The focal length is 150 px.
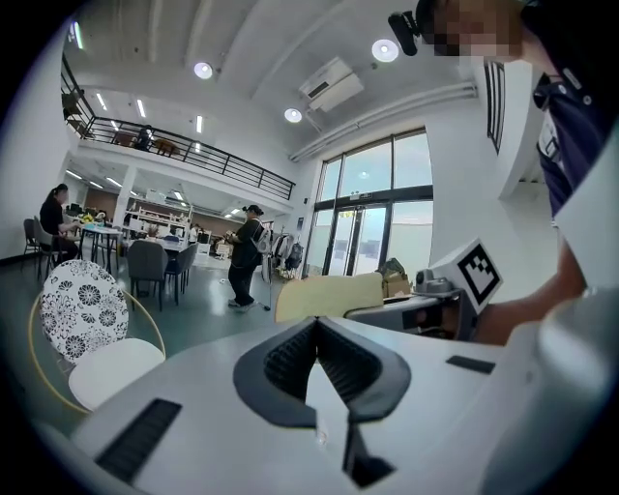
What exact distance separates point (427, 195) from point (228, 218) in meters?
7.423

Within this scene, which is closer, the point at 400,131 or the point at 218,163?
the point at 400,131

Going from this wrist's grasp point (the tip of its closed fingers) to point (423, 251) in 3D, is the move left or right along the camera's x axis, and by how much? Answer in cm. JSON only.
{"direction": "right", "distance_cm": 207.4}

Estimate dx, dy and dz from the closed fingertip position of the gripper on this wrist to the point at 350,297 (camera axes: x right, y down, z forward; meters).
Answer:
(0.039, 0.007, 0.054)

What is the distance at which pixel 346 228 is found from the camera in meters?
3.662

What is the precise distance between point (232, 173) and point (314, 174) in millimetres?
2574

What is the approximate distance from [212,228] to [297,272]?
4.763m

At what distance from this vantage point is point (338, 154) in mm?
4097

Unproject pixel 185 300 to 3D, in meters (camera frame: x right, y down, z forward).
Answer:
(-1.753, 0.752, 1.603)

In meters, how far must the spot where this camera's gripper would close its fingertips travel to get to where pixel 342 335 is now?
0.037

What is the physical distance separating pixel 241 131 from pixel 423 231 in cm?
575.9

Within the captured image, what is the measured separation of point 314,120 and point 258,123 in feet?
6.352

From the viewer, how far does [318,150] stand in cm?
421.1

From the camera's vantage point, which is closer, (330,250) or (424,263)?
(424,263)

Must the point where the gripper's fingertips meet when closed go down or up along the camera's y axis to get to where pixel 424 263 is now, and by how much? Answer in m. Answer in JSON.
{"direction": "down", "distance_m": 0.255}

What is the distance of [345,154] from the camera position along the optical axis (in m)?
3.962

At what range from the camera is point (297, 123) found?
391.1 centimetres

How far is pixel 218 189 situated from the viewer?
3544 millimetres

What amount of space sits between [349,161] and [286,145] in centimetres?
245.6

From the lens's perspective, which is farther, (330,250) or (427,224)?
(330,250)

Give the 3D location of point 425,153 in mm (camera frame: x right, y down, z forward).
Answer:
(2452, -2007, 2327)

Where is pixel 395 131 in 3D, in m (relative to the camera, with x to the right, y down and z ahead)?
(2.101, -2.860, 2.769)

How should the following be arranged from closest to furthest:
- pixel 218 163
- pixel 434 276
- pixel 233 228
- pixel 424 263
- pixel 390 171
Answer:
1. pixel 434 276
2. pixel 424 263
3. pixel 390 171
4. pixel 218 163
5. pixel 233 228

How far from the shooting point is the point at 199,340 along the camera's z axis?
1.010m

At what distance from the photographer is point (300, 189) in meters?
4.875

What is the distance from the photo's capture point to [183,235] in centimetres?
334.5

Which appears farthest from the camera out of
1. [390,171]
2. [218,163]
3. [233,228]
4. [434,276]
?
[233,228]
